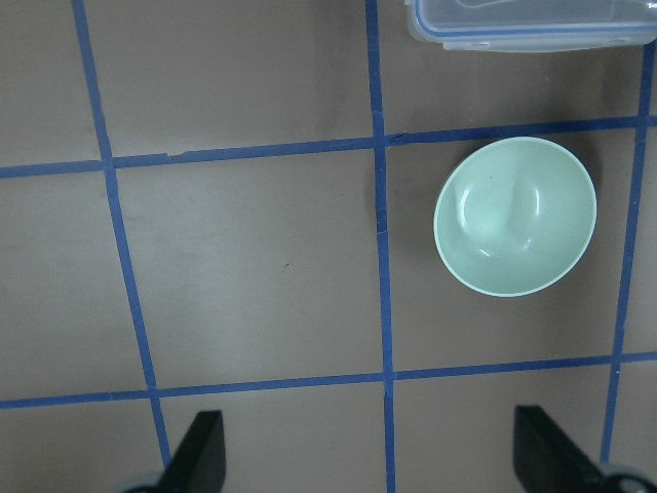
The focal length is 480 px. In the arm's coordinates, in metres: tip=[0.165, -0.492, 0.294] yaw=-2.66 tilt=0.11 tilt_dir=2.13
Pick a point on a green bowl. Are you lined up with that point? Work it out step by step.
Green bowl: at (514, 218)
Spot straight below the gripper: (340, 238)
Error right in the picture ≈ 0.162 m
Error up in the picture ≈ 0.017 m
Picture right, in the arm's axes = (cos(yaw), sin(yaw)) = (cos(-2.66), sin(-2.66)) = (-0.886, -0.463)
Picture up, in the arm's axes = (-sin(yaw), cos(yaw)) = (0.463, -0.886)
Move = error right × picture right + error up × picture up = 0.162 × (-0.886, -0.463) + 0.017 × (0.463, -0.886) = (-0.136, -0.090) m
Target = tip + move = (0.165, -0.492) + (-0.136, -0.090) = (0.029, -0.582) m
Length of the move = √((-0.136)² + (-0.090)²) = 0.163 m
Lined up (within 0.02 m)? 0.163 ≥ 0.02, so no
